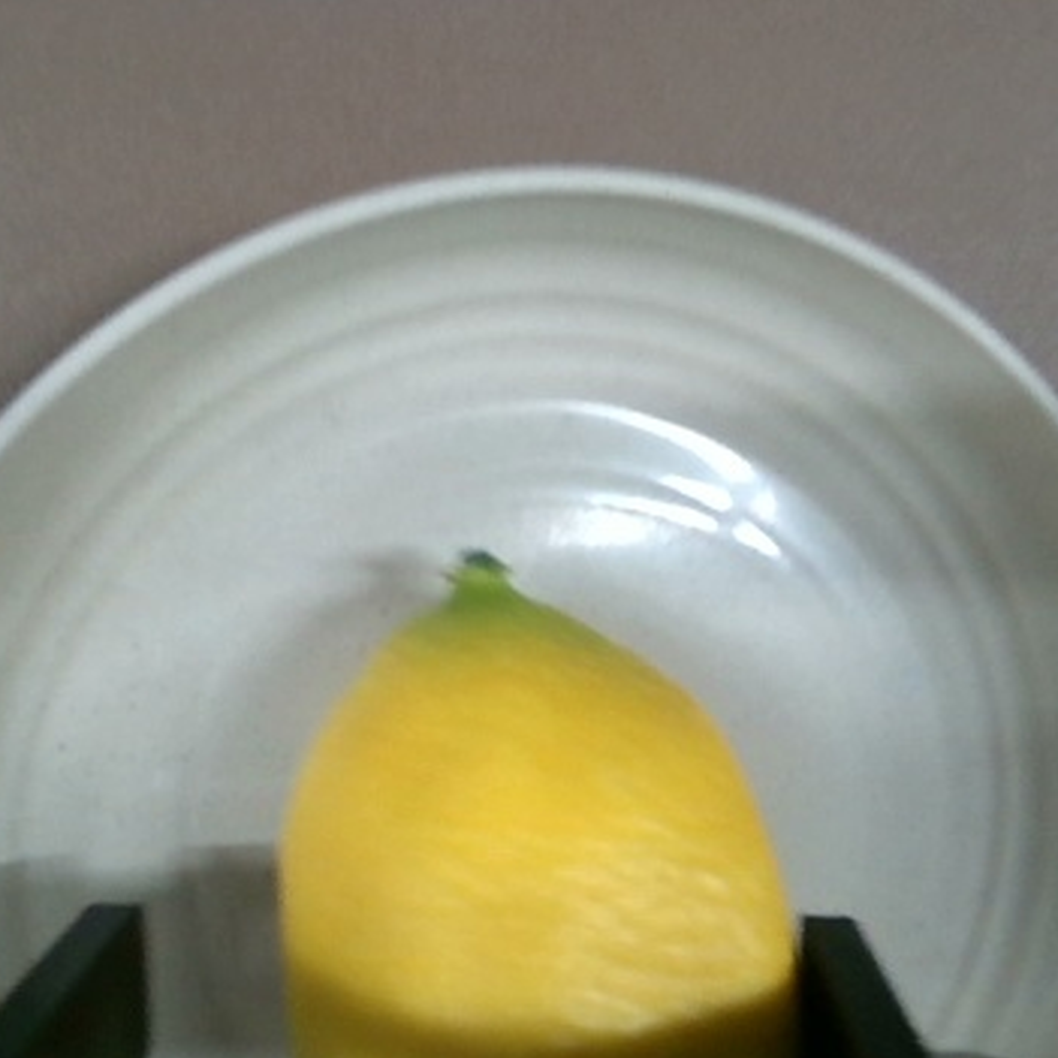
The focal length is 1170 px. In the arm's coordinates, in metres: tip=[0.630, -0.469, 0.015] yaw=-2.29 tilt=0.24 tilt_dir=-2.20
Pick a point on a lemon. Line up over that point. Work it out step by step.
Lemon: pixel (538, 854)
Where the gripper would land: (472, 976)
Error right in the image ≈ 0.001 m
Error up in the image ≈ 0.031 m
Image right, in the arm's axes = (cos(yaw), sin(yaw)) = (cos(-2.29), sin(-2.29)) = (-0.659, -0.752)
Image up, in the arm's axes = (-sin(yaw), cos(yaw)) = (0.752, -0.659)
Move = error right × image right + error up × image up = 0.001 × (-0.659, -0.752) + 0.031 × (0.752, -0.659) = (0.023, -0.021) m
New position = tip + move = (0.630, -0.469) + (0.023, -0.021) = (0.653, -0.490) m
Distance to move = √(0.023² + (-0.021)²) = 0.031 m
Already lined up (within 0.02 m)? 0.031 ≥ 0.02, so no
